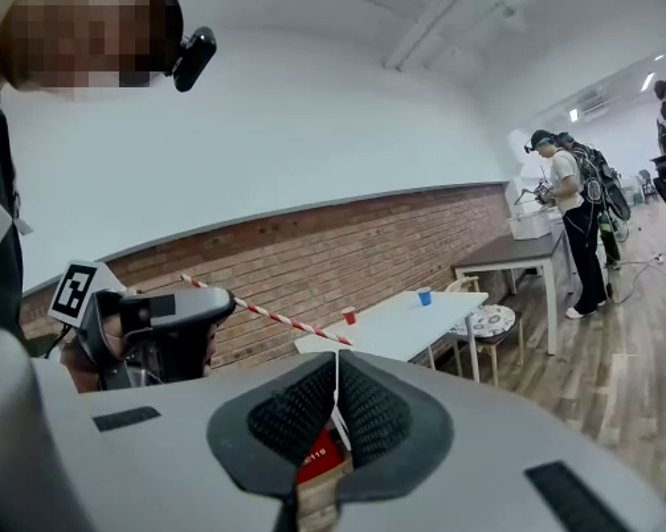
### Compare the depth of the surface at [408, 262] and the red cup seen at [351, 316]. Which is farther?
I think the surface at [408, 262].

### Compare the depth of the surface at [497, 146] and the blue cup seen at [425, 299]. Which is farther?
I think the surface at [497, 146].

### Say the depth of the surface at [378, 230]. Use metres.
1.366 m or so.

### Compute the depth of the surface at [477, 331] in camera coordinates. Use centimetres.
About 105.7 cm.

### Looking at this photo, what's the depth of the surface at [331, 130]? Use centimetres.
The camera is 113.6 cm from the surface at [331, 130].

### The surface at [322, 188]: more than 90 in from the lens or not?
No.

